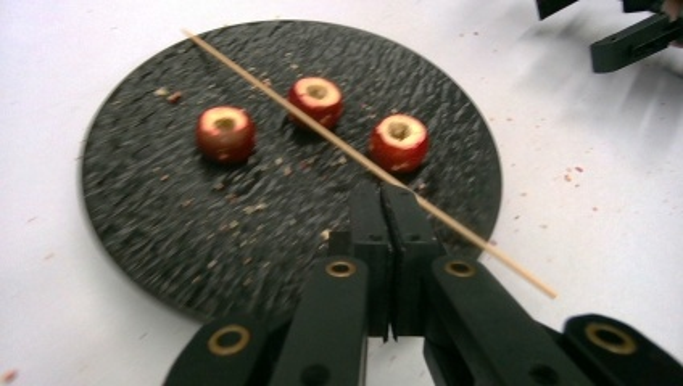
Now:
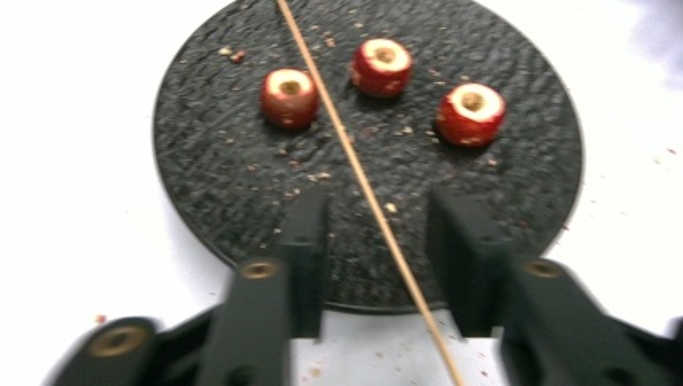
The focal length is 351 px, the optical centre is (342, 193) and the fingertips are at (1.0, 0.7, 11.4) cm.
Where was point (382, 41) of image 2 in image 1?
[314, 79]
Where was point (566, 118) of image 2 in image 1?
[485, 142]
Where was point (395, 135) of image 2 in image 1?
[330, 166]
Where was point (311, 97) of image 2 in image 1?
[246, 132]
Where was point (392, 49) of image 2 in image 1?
[323, 86]
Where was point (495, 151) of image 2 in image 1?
[425, 176]
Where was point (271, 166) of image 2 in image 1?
[207, 201]
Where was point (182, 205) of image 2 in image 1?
[110, 243]
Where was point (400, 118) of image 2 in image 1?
[335, 149]
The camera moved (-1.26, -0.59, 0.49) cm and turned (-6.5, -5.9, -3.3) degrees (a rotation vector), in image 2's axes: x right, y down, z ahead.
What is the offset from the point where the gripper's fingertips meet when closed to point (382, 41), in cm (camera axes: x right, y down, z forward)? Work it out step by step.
Match in image 1: (314, 79)
Lens distortion: small
With the camera's turn undone = (314, 79) rotated by (6.5, 5.9, 3.3) degrees = (358, 33)
Disparity in x = 358 - 382 = -24 px
Pixels from centre = 358 - 342 = 16 px
Depth = (focal length × move right - pixels from centre × move ahead) / disparity = (351 × (-1.26) - 16 × 0.49) / (-24) = (-442.26 - 7.84) / (-24) = -450.1 / (-24) = 18.8 cm
Right of the camera = (x - centre x) × depth / focal length = (382 - 342) × 18.8 / 351 = 2.1 cm
Down from the camera = (y - centre y) × depth / focal length = (41 - 193) × 18.8 / 351 = -8.1 cm
Offset = (right, down, depth) - fingertips = (2.1, -8.1, 18.8) - (1.0, 0.7, 11.4) = (1.1, -8.8, 7.4) cm
Between the fingers? no
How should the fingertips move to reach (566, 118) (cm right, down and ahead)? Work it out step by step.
Match in image 1: (485, 142)
Lens distortion: small
With the camera's turn undone = (485, 142) rotated by (6.5, 5.9, 3.3) degrees = (537, 107)
Disparity in x = 537 - 566 = -29 px
Pixels from centre = 537 - 342 = 195 px
Depth = (focal length × move right - pixels from centre × move ahead) / disparity = (351 × (-1.26) - 195 × 0.49) / (-29) = (-442.26 - 95.55) / (-29) = -537.81 / (-29) = 18.5 cm
Right of the camera = (x - centre x) × depth / focal length = (566 - 342) × 18.5 / 351 = 11.8 cm
Down from the camera = (y - centre y) × depth / focal length = (118 - 193) × 18.5 / 351 = -4.0 cm
Offset = (right, down, depth) - fingertips = (11.8, -4.0, 18.5) - (1.0, 0.7, 11.4) = (10.8, -4.7, 7.1) cm
Between the fingers? no
